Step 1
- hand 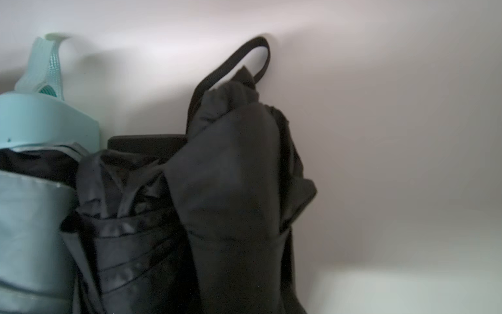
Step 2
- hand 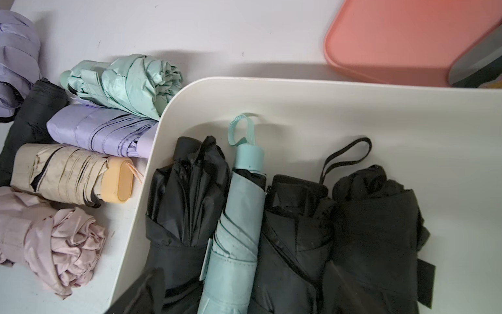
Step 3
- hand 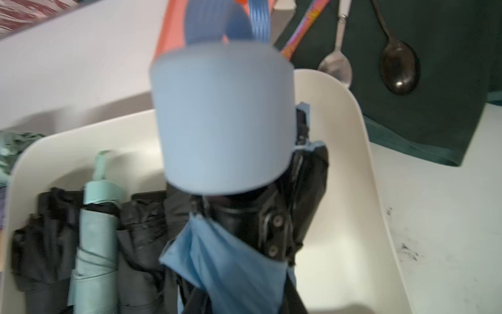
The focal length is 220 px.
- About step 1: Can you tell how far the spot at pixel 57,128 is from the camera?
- roughly 3.7 in
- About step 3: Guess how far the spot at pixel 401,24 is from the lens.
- roughly 9.9 in
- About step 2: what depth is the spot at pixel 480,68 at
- roughly 8.8 in
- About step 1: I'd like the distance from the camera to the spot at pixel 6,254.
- roughly 3.1 in
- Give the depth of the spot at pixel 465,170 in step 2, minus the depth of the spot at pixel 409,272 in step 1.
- 3.6 in
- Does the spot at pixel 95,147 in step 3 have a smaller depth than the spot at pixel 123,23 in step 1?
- no
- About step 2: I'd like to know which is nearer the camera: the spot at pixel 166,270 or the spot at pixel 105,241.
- the spot at pixel 166,270
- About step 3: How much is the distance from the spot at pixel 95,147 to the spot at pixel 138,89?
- roughly 3.9 in
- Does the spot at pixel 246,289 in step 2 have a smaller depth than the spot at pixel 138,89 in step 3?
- yes
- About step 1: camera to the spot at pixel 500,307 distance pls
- roughly 4.4 in
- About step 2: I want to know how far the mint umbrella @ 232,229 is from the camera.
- roughly 7.0 in
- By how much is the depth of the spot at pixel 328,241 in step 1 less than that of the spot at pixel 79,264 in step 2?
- 4.3 in
